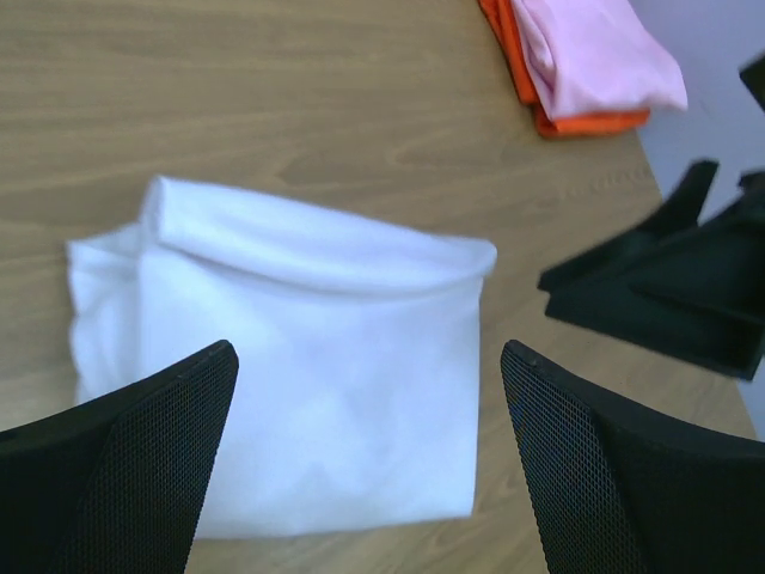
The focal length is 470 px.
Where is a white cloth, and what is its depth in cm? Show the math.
Pixel: (347, 311)
Opposite edges: (72, 347), (478, 384)
Apparent size = sqrt((478 - 72)**2 + (384 - 347)**2) = 408 px
Physical size ~ 25.6 cm
Depth = focal length * physical size / apparent size = 470 * 25.6 / 408 = 29.5 cm
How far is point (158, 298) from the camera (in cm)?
23.4
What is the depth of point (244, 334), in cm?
25.8
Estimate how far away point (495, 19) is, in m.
0.504
